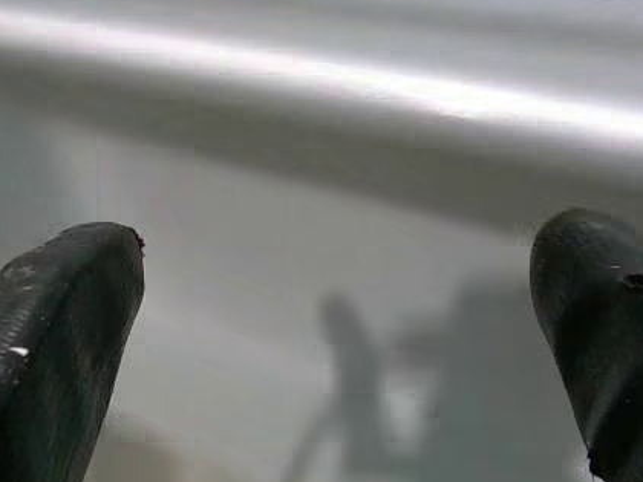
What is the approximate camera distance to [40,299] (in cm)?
7.0

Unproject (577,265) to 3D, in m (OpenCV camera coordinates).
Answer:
(0.036, 0.003, 0.089)

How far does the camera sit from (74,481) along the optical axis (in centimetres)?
7.8

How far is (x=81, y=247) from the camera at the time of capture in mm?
85

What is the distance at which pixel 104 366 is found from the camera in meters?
0.09

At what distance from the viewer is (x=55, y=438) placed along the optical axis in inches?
2.75

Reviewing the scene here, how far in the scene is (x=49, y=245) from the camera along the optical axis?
0.283ft

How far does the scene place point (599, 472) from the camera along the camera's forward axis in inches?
3.25

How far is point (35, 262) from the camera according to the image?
0.261 feet

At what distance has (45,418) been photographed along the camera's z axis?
0.219ft
